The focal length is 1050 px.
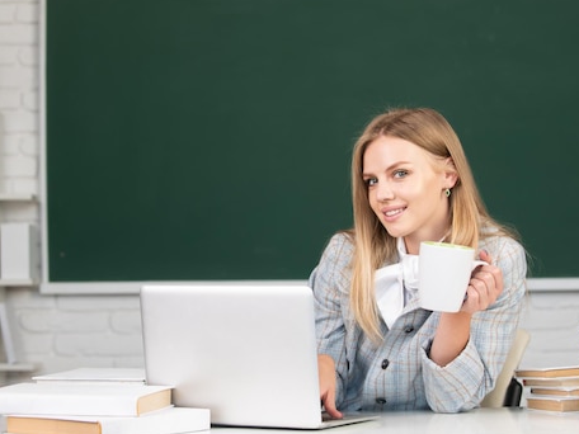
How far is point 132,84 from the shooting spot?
3839 millimetres

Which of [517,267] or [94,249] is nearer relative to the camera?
[517,267]

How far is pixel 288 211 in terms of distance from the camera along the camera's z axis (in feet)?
12.4

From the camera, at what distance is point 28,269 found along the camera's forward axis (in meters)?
3.72

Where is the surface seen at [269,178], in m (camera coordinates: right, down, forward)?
(-0.07, -0.14, 3.80)

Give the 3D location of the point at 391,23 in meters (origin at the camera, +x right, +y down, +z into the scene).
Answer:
(0.37, -0.71, 3.82)

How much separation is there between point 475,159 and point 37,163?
1.59 m

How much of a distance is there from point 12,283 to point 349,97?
137cm

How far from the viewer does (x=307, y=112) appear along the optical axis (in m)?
3.82

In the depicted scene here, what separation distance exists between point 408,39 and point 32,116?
1.39 metres

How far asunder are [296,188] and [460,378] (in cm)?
197

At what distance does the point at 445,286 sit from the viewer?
1.54 meters

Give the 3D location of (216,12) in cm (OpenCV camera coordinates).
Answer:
(-27, -75, 383)

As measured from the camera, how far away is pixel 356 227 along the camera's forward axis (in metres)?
2.18

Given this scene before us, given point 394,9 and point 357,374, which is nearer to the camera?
point 357,374

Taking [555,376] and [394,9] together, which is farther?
[394,9]

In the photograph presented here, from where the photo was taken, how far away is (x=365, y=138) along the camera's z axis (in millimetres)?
2144

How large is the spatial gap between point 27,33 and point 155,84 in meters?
0.50

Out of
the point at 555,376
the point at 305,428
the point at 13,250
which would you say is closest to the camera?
the point at 305,428

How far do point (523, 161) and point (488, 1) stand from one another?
1.95 ft

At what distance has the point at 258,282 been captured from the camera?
378 cm

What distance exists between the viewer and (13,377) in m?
3.81

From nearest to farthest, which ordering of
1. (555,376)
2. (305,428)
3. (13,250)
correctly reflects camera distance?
(305,428), (555,376), (13,250)
